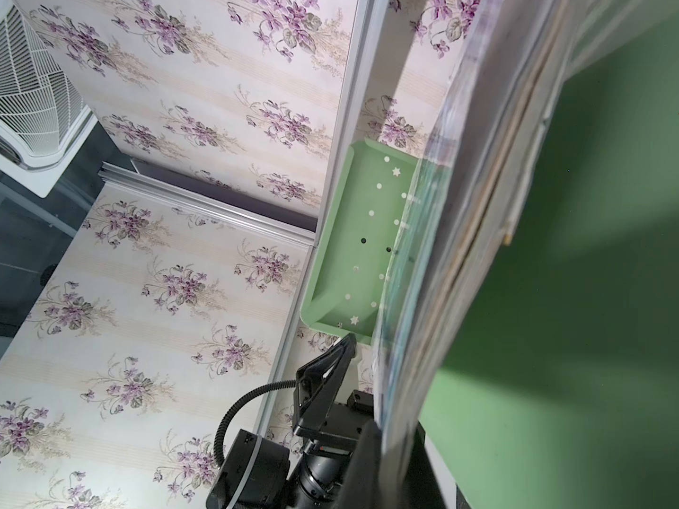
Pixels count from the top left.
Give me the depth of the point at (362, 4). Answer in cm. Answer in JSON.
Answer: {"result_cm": 31.2}
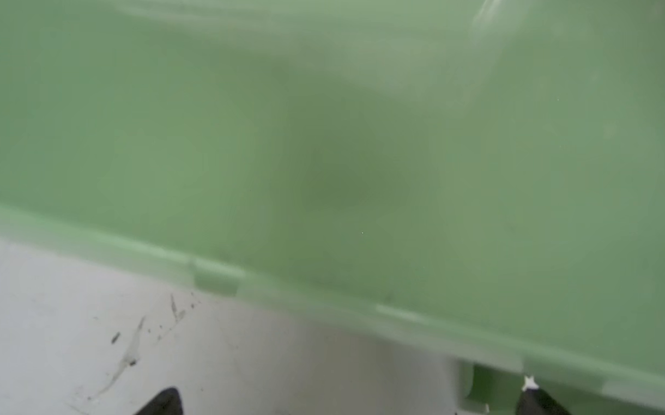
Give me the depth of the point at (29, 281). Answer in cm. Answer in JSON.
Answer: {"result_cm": 15.9}
